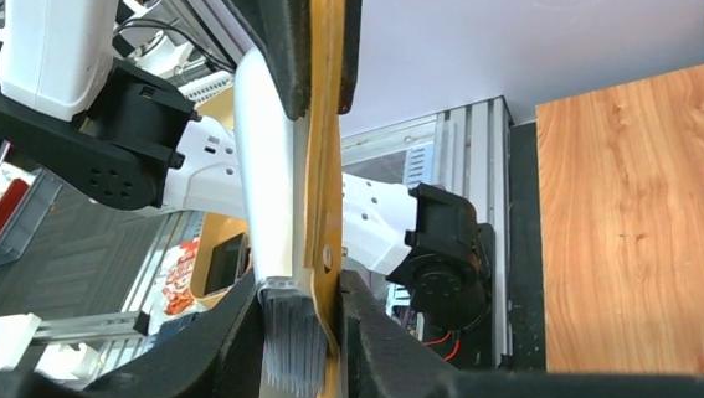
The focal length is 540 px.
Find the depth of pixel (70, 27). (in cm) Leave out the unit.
29.5

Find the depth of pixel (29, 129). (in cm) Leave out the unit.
33.3

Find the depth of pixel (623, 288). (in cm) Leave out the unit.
48.0

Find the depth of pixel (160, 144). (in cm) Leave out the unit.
37.8

